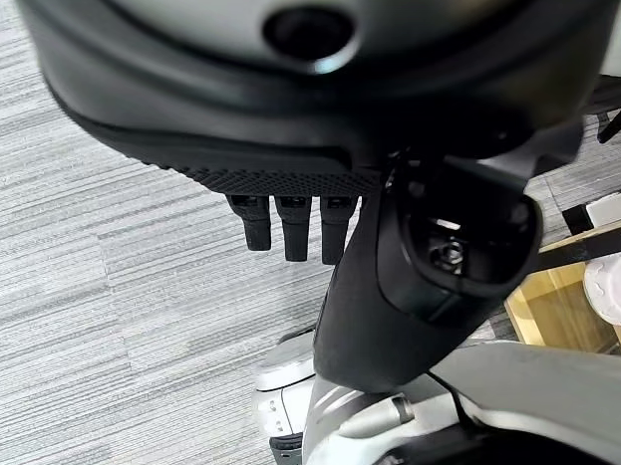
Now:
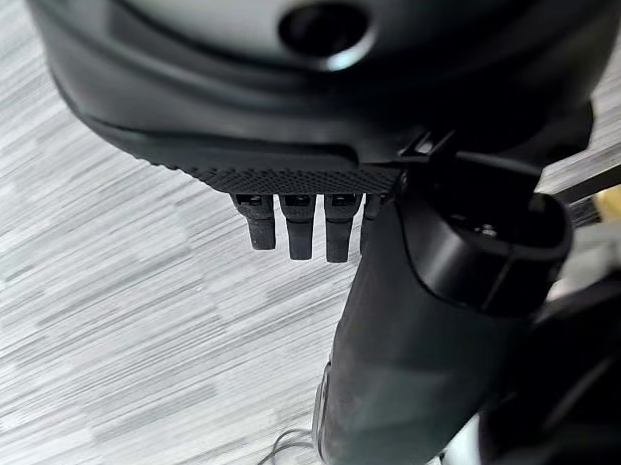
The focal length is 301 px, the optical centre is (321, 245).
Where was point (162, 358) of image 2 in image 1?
[51, 410]
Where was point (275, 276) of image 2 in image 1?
[201, 324]
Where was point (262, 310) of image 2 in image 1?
[180, 361]
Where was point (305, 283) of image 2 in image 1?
[232, 334]
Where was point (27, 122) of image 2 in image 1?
out of view
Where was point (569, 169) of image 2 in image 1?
hidden
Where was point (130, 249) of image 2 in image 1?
[36, 279]
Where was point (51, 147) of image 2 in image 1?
out of view
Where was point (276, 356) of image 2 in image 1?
[188, 415]
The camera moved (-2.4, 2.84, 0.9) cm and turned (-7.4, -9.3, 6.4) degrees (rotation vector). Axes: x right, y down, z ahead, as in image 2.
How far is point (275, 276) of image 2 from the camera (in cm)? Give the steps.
In image 1: (201, 324)
Lens distortion: small
With the camera's turn undone = (201, 324) rotated by (7.4, 9.3, -6.4) degrees = (264, 290)
Parallax in y = 290 − 276 = 14 px
Pixels from centre = 290 − 245 = 45 px
Depth = (focal length × move down − pixels from centre × move ahead) ÷ parallax = (301 × 2.84 − 45 × 0.9) ÷ 14 = (854.84 − 40.5) ÷ 14 = 814.34 ÷ 14 = 58.2 cm
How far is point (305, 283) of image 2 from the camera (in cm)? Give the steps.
In image 1: (232, 334)
Lens distortion: small
With the camera's turn undone = (232, 334) rotated by (7.4, 9.3, -6.4) degrees = (293, 297)
Parallax in y = 297 − 283 = 14 px
Pixels from centre = 297 − 245 = 52 px
Depth = (focal length × move down − pixels from centre × move ahead) ÷ parallax = (301 × 2.84 − 52 × 0.9) ÷ 14 = (854.84 − 46.8) ÷ 14 = 808.04 ÷ 14 = 57.7 cm
